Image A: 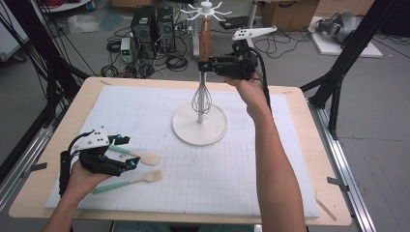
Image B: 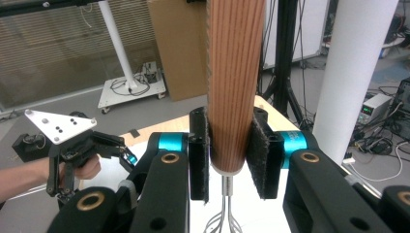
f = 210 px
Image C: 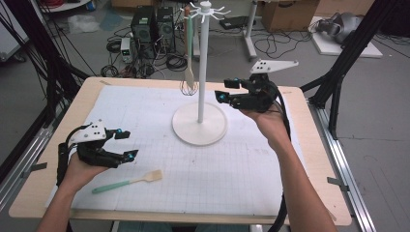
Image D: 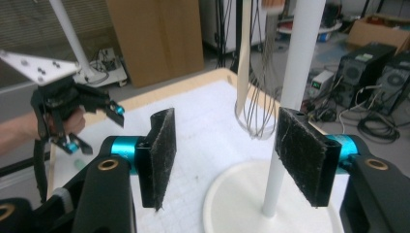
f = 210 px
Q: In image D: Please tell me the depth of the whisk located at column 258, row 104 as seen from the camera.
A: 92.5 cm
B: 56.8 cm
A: B
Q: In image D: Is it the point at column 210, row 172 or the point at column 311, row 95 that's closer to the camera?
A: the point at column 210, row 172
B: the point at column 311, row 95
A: A
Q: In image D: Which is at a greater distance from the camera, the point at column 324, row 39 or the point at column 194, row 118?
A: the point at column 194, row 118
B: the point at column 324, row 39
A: B
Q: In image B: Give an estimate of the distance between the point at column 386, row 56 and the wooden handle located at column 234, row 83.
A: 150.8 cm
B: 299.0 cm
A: B
